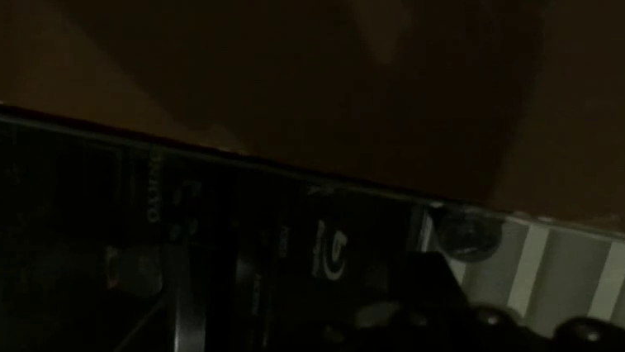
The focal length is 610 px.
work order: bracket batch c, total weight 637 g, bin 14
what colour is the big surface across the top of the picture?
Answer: dark brown
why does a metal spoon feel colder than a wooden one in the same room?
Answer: metal conducts heat away from your hand faster than wood does.
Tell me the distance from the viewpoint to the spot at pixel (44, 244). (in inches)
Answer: 10.1 inches.
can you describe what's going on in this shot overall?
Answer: it's a very dim, tilted view with a plain flat surface filling the upper part. below its slanted edge are dark, shadowy items, one with a pale disc-style logo, and a lighter striped area sits at the lower right.
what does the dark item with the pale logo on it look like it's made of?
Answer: probably plastic
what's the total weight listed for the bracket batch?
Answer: the bracket batch has a total weight of 637 g.
